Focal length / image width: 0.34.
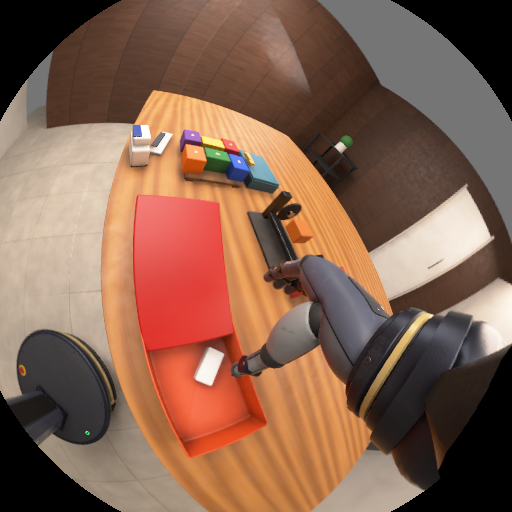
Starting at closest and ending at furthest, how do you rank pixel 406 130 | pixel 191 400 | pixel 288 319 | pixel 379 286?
pixel 288 319 → pixel 191 400 → pixel 379 286 → pixel 406 130

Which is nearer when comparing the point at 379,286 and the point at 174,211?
the point at 174,211

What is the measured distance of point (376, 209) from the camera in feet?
7.088

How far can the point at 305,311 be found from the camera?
0.303 ft

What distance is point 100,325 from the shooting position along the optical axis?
2.039 feet

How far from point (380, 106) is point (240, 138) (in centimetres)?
306.8

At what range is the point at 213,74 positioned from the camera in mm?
1239

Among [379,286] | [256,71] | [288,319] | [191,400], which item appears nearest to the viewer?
[288,319]

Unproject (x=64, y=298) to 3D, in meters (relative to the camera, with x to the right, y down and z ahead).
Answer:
(-1.082, 0.240, 0.530)

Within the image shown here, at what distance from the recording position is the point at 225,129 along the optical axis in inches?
28.55

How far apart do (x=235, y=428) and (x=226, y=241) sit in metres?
0.382

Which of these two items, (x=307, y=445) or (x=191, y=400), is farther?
(x=307, y=445)

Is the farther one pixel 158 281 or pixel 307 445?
pixel 307 445

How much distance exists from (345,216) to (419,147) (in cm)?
227.0

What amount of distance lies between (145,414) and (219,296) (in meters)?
0.236

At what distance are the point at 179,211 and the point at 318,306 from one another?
22.8 centimetres

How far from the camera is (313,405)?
0.965 ft

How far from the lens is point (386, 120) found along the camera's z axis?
1.647 m

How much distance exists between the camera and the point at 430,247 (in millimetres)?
1436

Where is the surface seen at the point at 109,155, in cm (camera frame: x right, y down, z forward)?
(-141.9, -97.4, 106.0)

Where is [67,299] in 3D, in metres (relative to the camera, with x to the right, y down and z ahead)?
(-1.062, 0.245, 0.542)

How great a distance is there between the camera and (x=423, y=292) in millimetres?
1615

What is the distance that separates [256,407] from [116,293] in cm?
29.4
